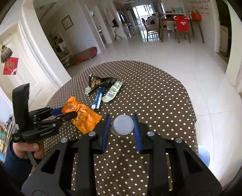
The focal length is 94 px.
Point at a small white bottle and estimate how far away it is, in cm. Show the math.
Position in the image: (123, 125)
Endpoints: (121, 114), (123, 135)
Size in the image = sqrt((123 - 121)^2 + (135 - 114)^2) = 21 px
Real size ≈ 2.6 cm
Depth = focal length * real size / size in the image = 94 * 2.6 / 21 = 11.6 cm
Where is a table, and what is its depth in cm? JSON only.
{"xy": [159, 98], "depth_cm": 21.8}
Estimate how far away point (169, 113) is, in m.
0.183
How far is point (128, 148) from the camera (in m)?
0.165
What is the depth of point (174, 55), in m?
1.782
